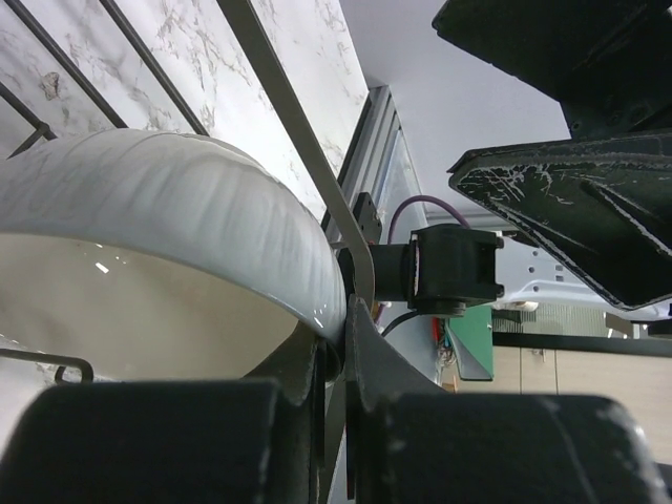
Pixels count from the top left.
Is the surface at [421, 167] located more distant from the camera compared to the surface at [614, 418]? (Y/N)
Y
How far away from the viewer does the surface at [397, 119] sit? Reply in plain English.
It's roughly 653 millimeters from the lens.
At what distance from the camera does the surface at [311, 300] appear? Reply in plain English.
Looks like 102 millimeters.
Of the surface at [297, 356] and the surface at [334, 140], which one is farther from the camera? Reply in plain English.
The surface at [334, 140] is deeper.
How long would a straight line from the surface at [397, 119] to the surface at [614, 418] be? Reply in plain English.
approx 664 millimeters
